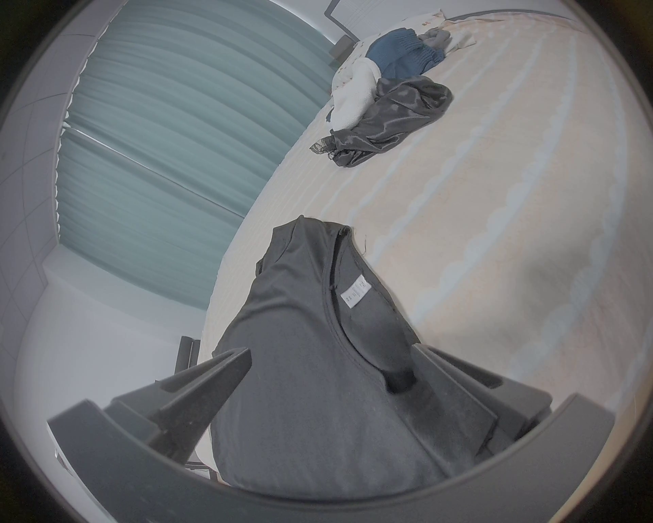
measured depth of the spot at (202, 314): 223.8 centimetres
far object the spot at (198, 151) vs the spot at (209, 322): the spot at (198, 151)
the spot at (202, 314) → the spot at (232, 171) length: 209.0 centimetres
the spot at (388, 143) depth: 22.8 centimetres
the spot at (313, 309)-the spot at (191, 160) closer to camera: the spot at (313, 309)
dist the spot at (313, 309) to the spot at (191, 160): 171.9 centimetres
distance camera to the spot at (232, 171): 131.5 centimetres
